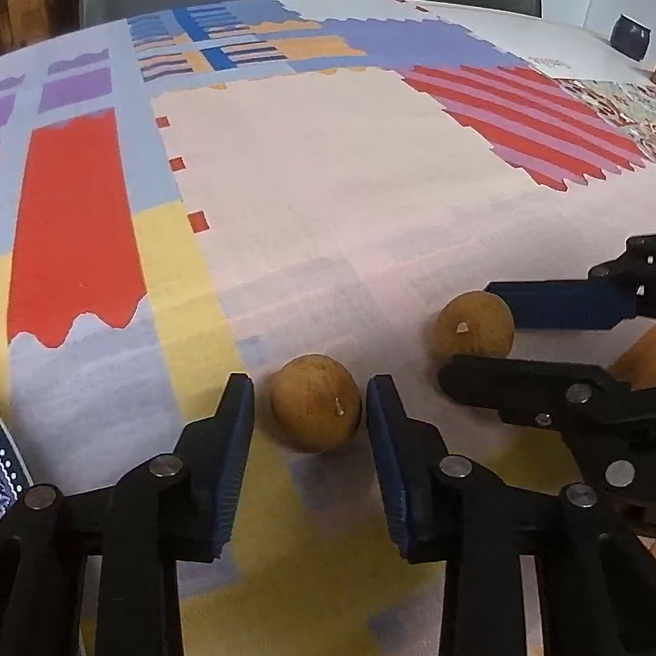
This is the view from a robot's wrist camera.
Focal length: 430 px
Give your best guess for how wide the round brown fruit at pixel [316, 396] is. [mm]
23 mm.

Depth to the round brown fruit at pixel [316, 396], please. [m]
0.109 m.

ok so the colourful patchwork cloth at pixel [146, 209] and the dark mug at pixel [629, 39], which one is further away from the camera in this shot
The dark mug.

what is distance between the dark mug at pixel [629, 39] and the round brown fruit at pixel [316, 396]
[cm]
99.3 cm.

